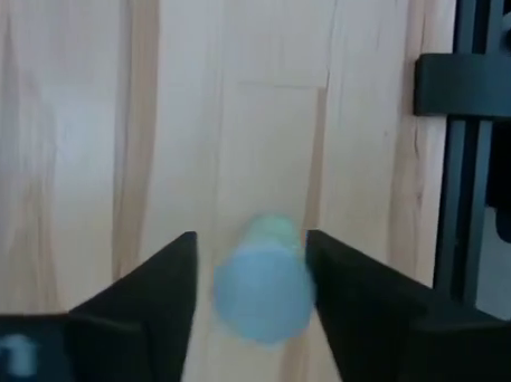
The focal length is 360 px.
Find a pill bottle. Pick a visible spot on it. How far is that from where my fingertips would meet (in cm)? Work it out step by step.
Where the fingertips would meet: pixel (256, 248), depth: about 11.0 cm
Pill bottle: pixel (264, 289), depth: about 9.2 cm
Ahead = object depth - fingertip depth = 9.2 - 11.0 = -1.8 cm
Right of the fingertips: about 0.0 cm
Down from the fingertips: about 0.7 cm
Total distance = sqrt(ahead^2 + right^2 + down^2) = sqrt((-1.8)^2 + 0.0^2 + 0.7^2) = 1.9 cm
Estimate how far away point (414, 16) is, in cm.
17.8
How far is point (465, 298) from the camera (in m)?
0.18
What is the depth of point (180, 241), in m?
0.10
